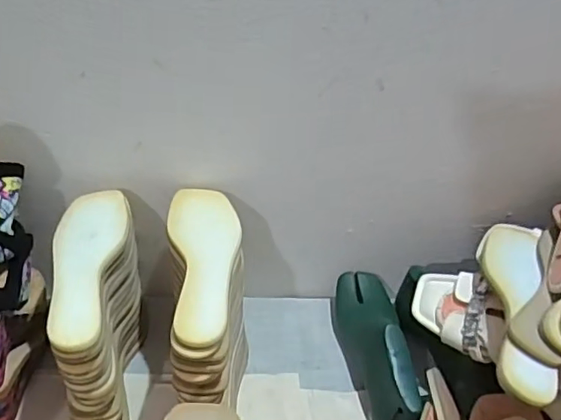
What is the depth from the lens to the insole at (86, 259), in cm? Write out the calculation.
Edges: (104, 190), (58, 349)
Real size parallel to the image plane ≈ 18.1 cm
Size in the image = sqrt((104 - 58)^2 + (349 - 190)^2) = 166 px
Focal length ≈ 570 px
Distance = focal length * real size / size in the image = 570 * 18.1 / 166 = 62.2 cm
